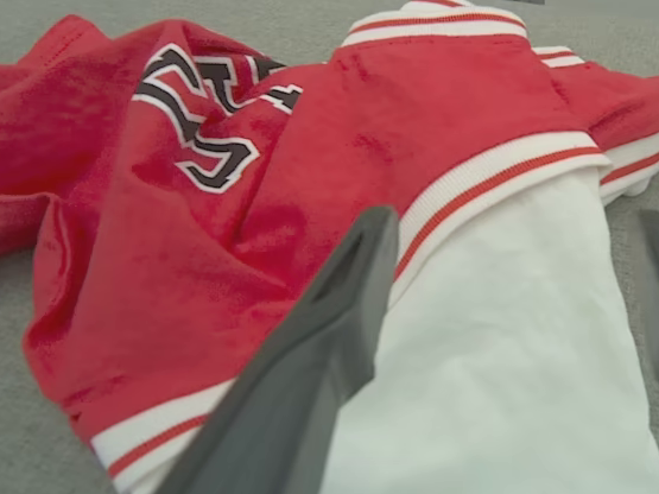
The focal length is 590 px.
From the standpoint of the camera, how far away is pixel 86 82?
0.756 feet

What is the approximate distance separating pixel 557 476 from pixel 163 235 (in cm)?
12.4

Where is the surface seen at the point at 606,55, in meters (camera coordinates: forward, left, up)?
(0.289, -0.149, 0.105)

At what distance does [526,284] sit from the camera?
0.156 m

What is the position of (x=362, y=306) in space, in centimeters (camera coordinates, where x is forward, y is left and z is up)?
(8.7, -0.5, -0.9)

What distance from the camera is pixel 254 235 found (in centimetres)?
19.8

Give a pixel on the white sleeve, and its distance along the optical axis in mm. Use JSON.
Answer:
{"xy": [504, 344], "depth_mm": 156}

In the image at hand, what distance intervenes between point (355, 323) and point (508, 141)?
0.323 feet

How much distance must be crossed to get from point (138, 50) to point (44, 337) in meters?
0.100

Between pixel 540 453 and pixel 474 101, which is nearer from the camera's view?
pixel 540 453

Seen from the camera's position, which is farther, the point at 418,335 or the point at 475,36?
the point at 475,36

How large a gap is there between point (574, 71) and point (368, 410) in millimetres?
154

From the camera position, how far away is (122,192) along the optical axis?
186 mm

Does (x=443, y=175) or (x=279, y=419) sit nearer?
(x=279, y=419)

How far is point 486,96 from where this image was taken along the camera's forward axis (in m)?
0.177

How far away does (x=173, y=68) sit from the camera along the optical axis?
0.207 m

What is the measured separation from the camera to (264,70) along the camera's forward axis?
0.238 meters

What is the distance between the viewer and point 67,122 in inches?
9.29
